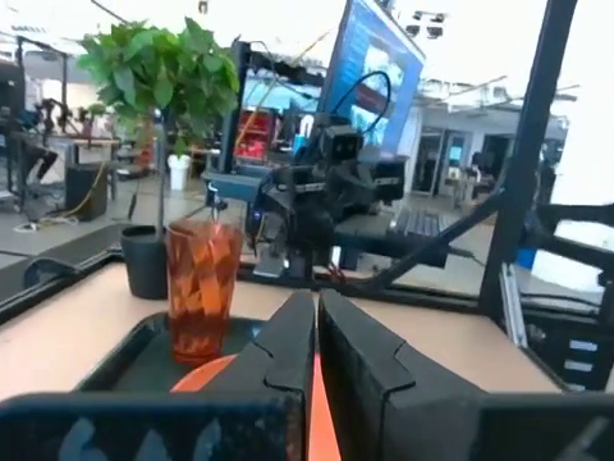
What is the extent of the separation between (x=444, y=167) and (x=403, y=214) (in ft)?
13.780

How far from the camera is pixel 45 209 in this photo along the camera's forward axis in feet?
15.831

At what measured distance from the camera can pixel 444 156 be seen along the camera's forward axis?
5.159 meters

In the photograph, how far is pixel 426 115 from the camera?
5.070 meters

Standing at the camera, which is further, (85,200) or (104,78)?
(85,200)

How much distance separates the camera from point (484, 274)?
0.803 m

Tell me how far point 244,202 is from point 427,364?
50.51 inches

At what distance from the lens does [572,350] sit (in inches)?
31.27

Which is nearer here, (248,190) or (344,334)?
(344,334)

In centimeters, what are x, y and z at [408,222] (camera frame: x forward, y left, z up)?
(118.6, -28.3, 2.3)

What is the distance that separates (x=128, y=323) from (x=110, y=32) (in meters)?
0.406

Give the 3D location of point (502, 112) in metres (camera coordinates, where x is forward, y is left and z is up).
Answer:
(4.864, -2.211, 1.346)

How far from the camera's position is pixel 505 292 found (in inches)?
30.09

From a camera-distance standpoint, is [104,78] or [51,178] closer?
[104,78]

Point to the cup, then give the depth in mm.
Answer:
(201, 288), 472 mm

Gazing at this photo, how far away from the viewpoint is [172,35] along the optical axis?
0.575 m

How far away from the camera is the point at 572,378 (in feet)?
2.657

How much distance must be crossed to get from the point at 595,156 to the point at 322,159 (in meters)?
4.448
